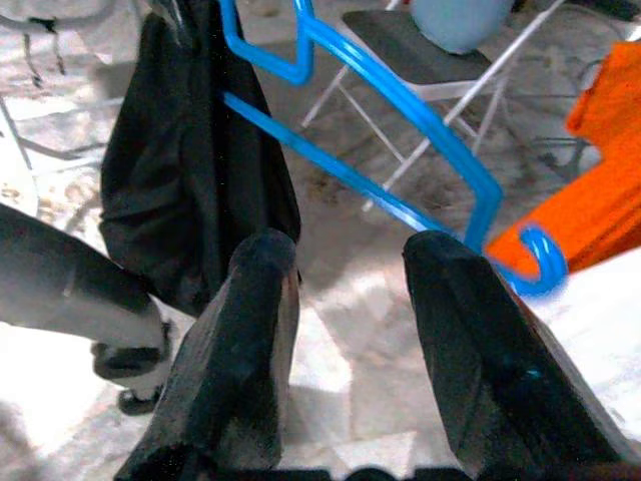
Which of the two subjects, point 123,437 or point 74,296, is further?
point 123,437

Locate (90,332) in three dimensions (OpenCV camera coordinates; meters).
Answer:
(-0.244, 0.104, 0.421)

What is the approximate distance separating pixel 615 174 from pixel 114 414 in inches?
39.12

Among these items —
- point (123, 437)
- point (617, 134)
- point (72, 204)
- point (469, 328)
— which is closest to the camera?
point (469, 328)

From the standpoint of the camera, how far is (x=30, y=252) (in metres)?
0.332

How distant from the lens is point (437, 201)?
48.62 inches

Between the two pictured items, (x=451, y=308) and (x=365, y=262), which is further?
(x=365, y=262)

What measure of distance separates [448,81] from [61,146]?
1104 millimetres

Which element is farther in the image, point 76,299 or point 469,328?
point 76,299

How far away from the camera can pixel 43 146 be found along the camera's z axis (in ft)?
3.813

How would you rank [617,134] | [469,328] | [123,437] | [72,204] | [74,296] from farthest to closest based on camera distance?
[72,204] → [123,437] → [617,134] → [74,296] → [469,328]

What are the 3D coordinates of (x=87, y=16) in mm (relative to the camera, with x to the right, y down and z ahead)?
(-562, -520, 958)

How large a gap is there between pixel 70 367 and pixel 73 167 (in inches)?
21.16

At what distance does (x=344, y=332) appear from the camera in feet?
3.133

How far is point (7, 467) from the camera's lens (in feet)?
2.425

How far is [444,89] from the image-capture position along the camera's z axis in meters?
0.935

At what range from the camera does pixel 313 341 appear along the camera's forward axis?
0.932 m

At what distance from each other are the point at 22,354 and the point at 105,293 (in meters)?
0.650

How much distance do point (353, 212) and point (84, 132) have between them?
852 mm

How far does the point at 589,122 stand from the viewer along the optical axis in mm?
557

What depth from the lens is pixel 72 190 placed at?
1.079 meters

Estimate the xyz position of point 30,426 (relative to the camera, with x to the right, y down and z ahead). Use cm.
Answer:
(-56.8, 37.6, 77.7)

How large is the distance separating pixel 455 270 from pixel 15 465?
0.988 metres
